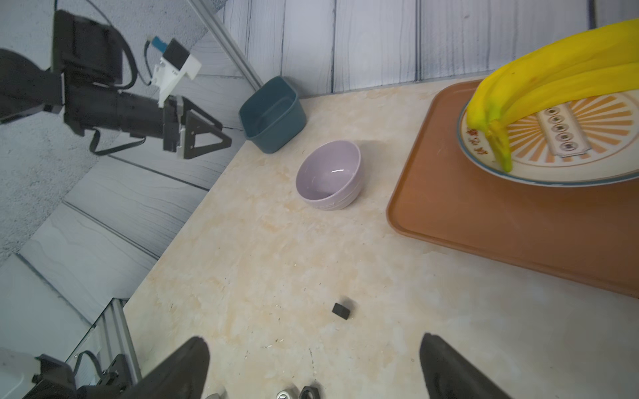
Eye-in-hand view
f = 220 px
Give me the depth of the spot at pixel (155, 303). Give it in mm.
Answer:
Roughly 497 mm
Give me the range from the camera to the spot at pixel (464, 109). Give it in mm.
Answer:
Roughly 310 mm
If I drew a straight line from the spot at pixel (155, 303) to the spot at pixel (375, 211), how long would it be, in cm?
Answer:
Roughly 51.0 cm
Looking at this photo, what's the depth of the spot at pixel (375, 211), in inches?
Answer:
Roughly 13.2 in
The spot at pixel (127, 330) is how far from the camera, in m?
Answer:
Roughly 0.495 m
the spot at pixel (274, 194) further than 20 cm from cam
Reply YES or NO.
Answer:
YES
